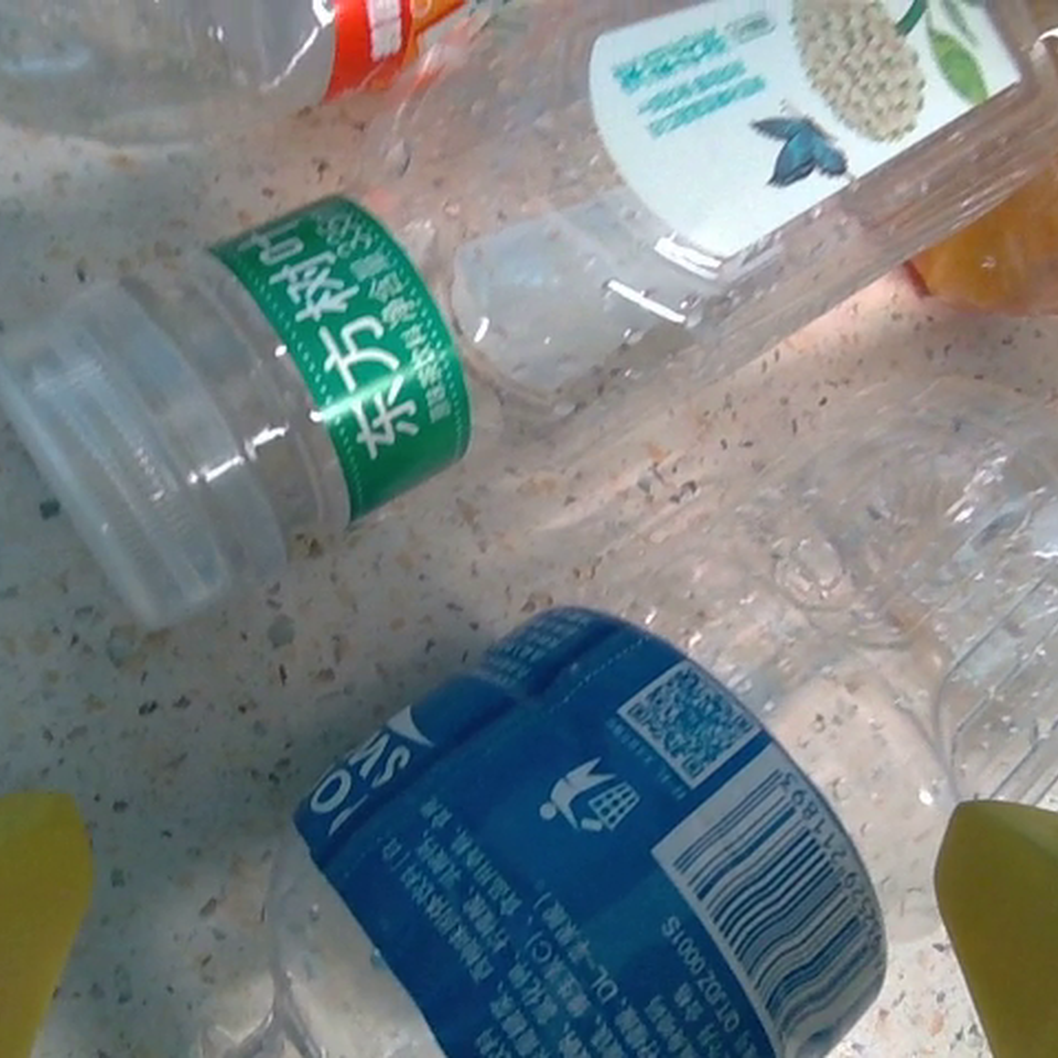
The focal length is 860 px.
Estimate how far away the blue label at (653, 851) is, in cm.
8.5
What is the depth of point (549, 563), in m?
0.153
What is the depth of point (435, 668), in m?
0.143
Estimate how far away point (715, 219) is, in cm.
10.5
